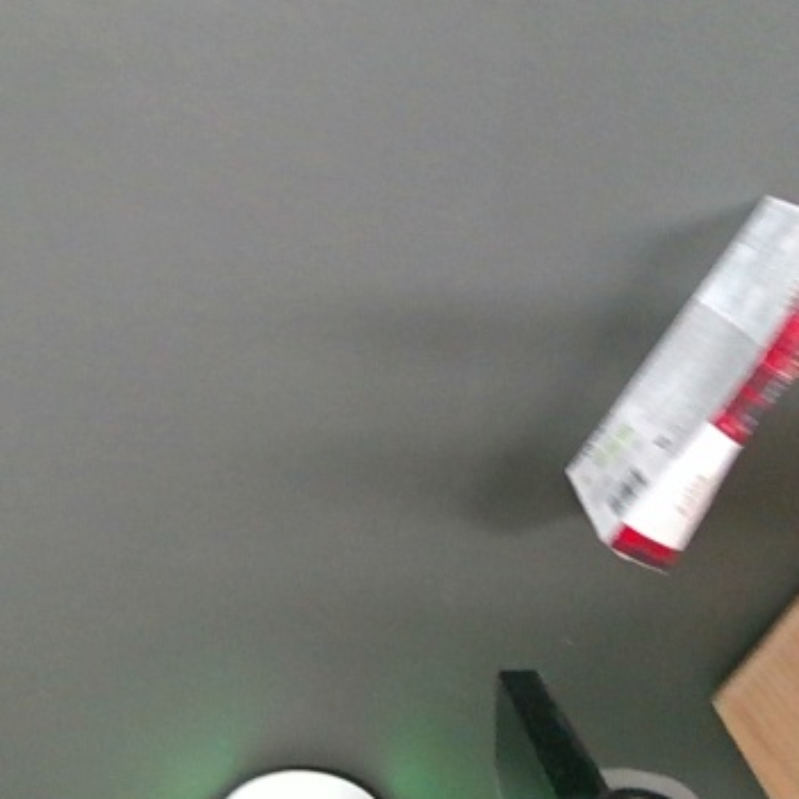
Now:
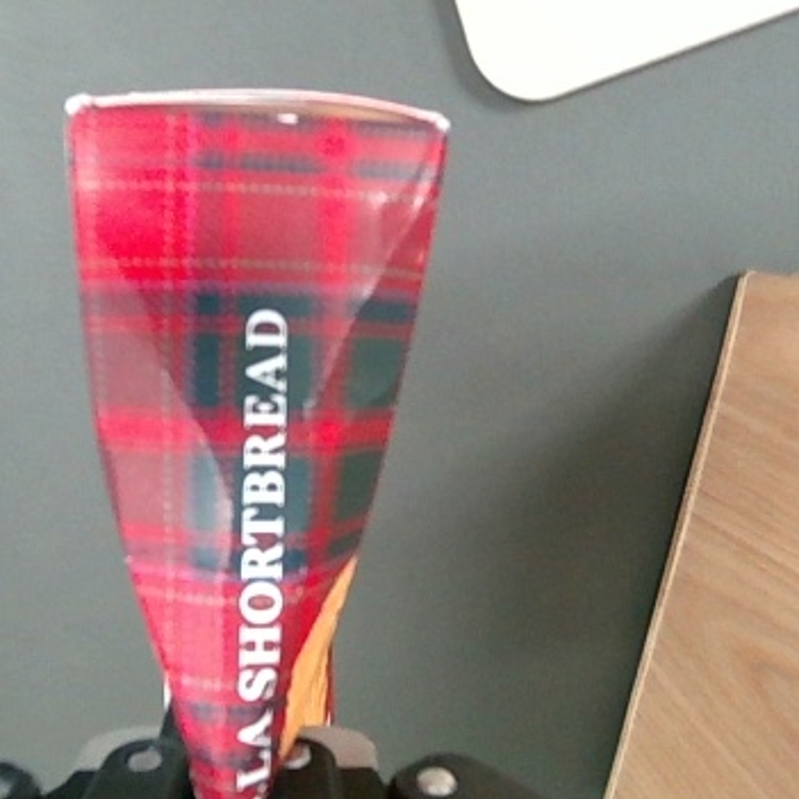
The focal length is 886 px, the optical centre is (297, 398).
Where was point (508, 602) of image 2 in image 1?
[722, 507]
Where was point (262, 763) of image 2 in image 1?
moved
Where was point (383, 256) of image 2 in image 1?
moved
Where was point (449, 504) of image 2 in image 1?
hidden
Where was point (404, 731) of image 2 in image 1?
[587, 581]
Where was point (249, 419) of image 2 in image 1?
out of view
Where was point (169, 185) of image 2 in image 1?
out of view
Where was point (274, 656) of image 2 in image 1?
moved
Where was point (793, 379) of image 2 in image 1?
out of view
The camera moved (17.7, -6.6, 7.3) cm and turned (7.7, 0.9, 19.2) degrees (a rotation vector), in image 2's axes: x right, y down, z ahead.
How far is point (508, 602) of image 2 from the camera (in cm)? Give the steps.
In image 1: (722, 507)
Lens distortion: small
Without the rotation = (722, 507) rotated by (-7.7, -0.9, -19.2) degrees = (743, 480)
Disparity in x = 743 - 508 = 235 px
Pixels from centre = 743 - 297 = 446 px
Depth = (focal length · move right - pixels from centre · move ahead) / disparity = (886 · 17.7 - 446 · 7.3) / 235 = (15682.2 - 3255.8) / 235 = 12426.4 / 235 = 52.9 cm
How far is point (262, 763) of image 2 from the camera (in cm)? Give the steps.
In image 1: it moved, so can't triangulate
Depth by eye ≈ 10.3 cm
